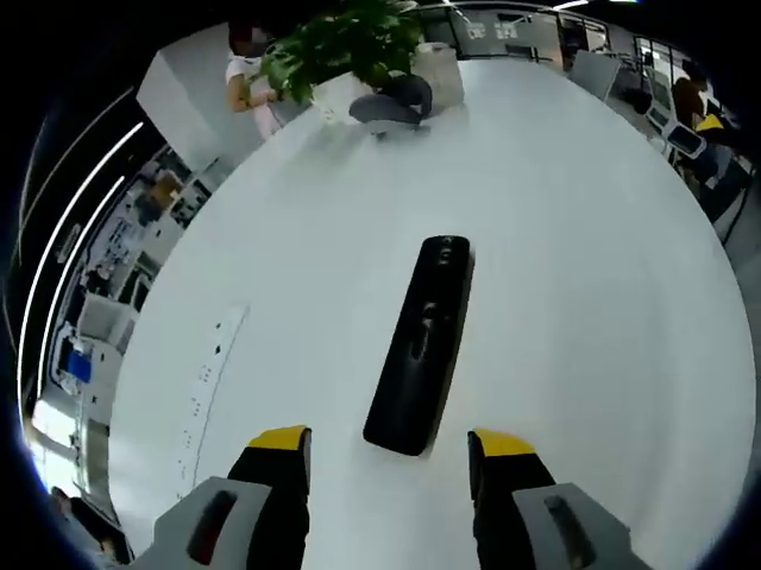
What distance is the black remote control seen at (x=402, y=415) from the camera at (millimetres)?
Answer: 137 millimetres.
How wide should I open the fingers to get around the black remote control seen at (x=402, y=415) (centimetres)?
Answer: 4.0 centimetres.
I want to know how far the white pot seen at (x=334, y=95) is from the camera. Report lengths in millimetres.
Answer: 351 millimetres.
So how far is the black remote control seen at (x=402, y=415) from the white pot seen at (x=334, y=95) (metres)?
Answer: 0.530 metres.
